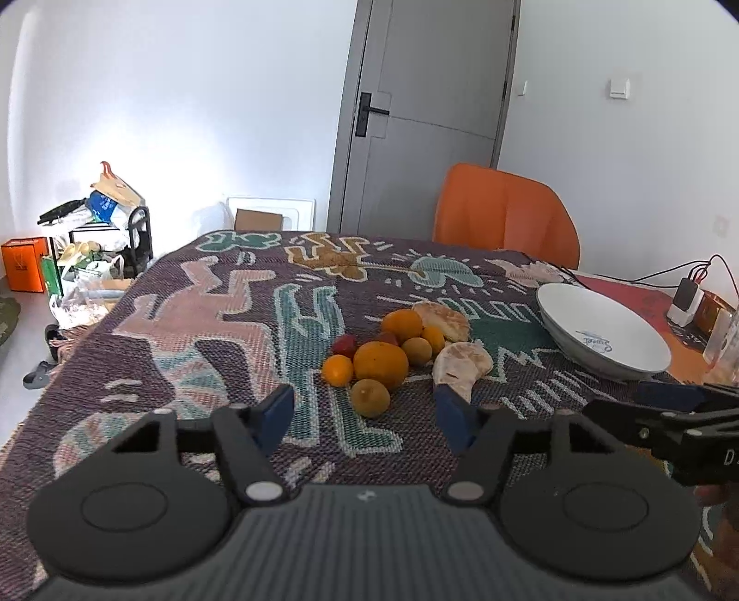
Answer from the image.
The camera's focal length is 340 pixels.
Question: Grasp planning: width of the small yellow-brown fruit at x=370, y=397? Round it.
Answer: 3 centimeters

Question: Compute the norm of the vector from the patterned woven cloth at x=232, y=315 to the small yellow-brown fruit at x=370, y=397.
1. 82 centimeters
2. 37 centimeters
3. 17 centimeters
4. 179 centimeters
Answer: 3

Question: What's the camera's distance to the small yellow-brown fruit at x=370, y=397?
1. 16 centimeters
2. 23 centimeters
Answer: 2

